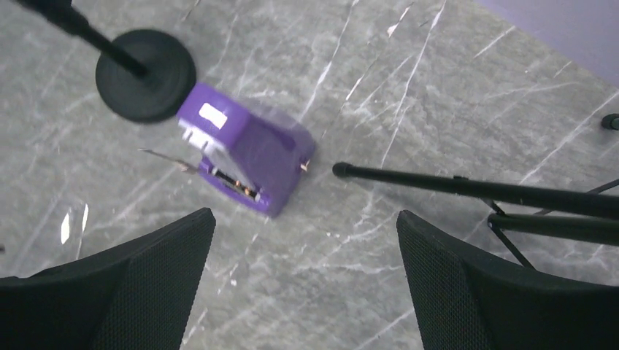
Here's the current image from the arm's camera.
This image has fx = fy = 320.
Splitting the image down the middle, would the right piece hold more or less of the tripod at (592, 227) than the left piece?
More
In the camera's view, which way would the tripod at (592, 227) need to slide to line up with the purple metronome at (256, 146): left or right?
Left
